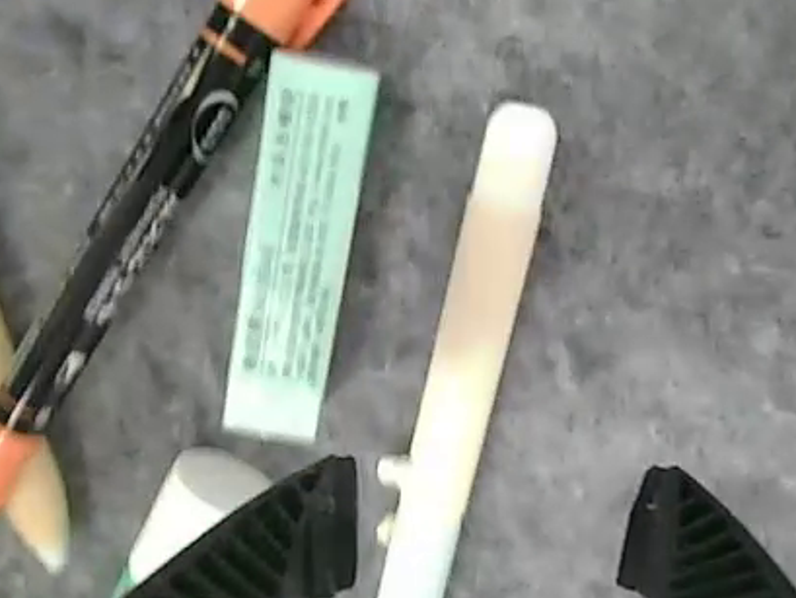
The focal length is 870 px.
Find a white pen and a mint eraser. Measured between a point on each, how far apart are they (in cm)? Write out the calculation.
White pen: at (454, 386), depth ≈ 14.8 cm
Mint eraser: at (300, 250), depth ≈ 13.9 cm
Difference across the image ≈ 3.3 cm
Depth difference = 14.8 - 13.9 = 0.9 cm
Total distance = √(difference across the image² + depth difference²) = √(3.3² + 0.9²) = 3.4 cm
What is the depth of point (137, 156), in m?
0.143
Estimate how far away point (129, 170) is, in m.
0.144
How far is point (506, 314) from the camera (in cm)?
14.7
